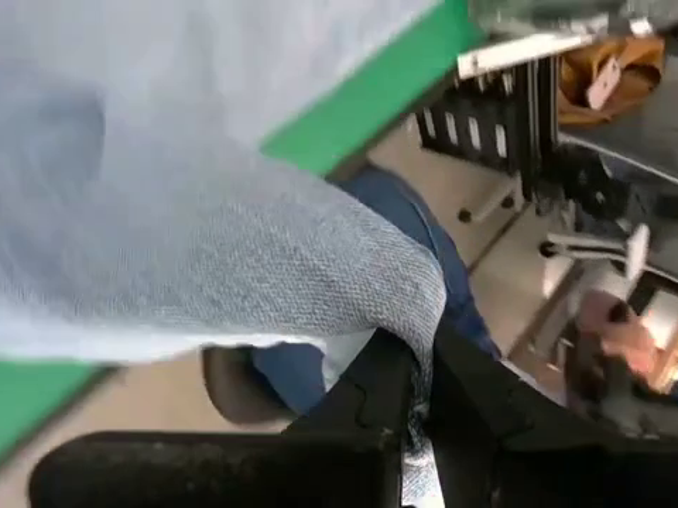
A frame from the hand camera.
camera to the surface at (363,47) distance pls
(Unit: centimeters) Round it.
40cm

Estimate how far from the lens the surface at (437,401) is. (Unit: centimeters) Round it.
8cm

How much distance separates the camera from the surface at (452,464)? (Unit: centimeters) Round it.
7cm

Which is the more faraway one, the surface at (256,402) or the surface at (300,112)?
the surface at (256,402)

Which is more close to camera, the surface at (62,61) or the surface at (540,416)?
the surface at (540,416)

